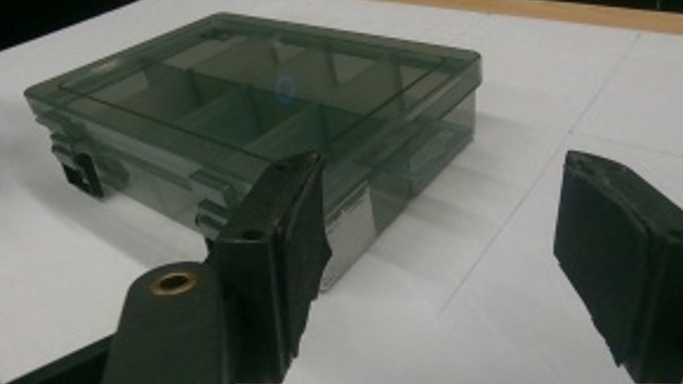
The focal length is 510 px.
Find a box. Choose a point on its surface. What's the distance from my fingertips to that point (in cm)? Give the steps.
Where the fingertips would meet: at (442, 208), depth ≈ 11.2 cm
Box: at (241, 90), depth ≈ 25.3 cm
Ahead = object depth - fingertip depth = 25.3 - 11.2 = 14.1 cm
Right of the fingertips ≈ -8.8 cm
Down from the fingertips ≈ -5.0 cm
Distance = √(ahead² + right² + down²) = √(14.1² + (-8.8)² + (-5.0)²) = 17.4 cm
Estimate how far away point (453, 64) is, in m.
0.241
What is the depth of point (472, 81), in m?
0.242
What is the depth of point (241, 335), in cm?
7.4
